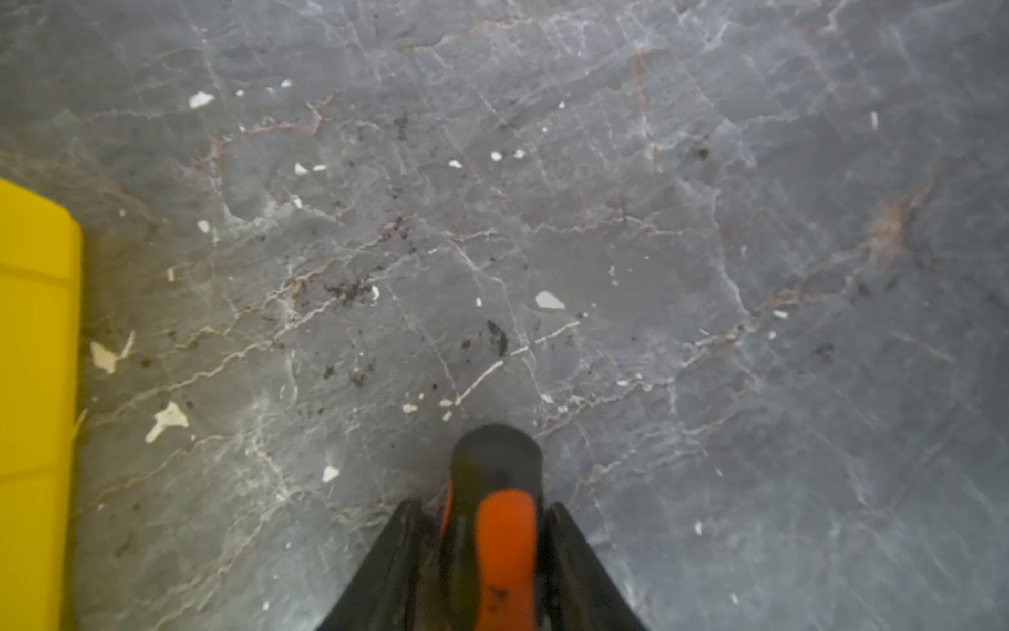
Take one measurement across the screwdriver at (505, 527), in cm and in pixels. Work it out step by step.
True size ~ 2.4 cm
Endpoints: (441, 527), (542, 528)
Apparent size = sqrt((542 - 441)**2 + (528 - 527)**2) = 101 px
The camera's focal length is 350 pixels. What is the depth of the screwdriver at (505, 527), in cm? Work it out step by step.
Distance from the camera = focal length * true size / apparent size = 350 * 2.4 / 101 = 8.3 cm
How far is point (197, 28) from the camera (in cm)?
11.4
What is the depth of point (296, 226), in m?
0.108
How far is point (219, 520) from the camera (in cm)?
9.5
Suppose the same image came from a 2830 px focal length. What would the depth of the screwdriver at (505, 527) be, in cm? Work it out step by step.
Distance from the camera = focal length * true size / apparent size = 2830 * 2.4 / 101 = 67.2 cm
